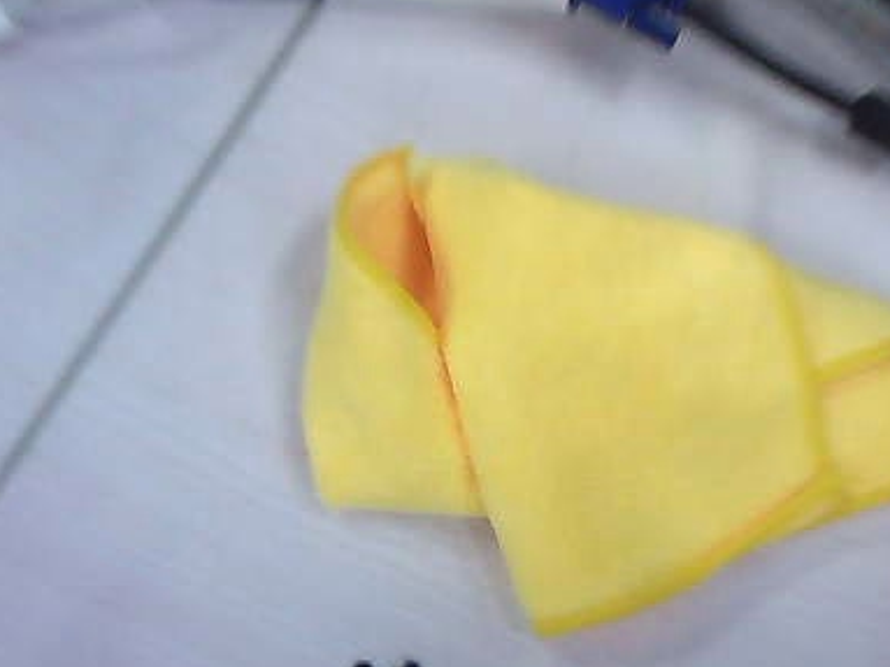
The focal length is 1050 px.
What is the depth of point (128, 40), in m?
0.359
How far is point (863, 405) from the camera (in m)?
0.318
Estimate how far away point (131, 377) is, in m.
0.328
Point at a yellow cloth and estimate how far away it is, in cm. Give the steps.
Position in the image: (621, 384)
Edges: (640, 608), (745, 237)
Apparent span = √((745 - 640)² + (608 - 237)²) = 386 px
Actual span ≈ 11.1 cm
Depth = focal length × actual span / apparent span = 1050 × 11.1 / 386 = 30.2 cm
